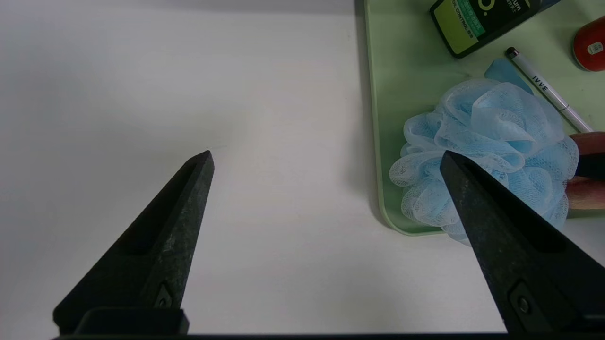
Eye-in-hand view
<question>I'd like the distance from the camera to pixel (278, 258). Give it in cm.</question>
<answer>28 cm.</answer>
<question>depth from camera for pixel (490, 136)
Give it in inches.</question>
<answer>8 in.</answer>
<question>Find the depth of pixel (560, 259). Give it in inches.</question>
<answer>3 in.</answer>
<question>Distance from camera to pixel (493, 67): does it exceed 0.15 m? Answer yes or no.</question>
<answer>Yes.</answer>
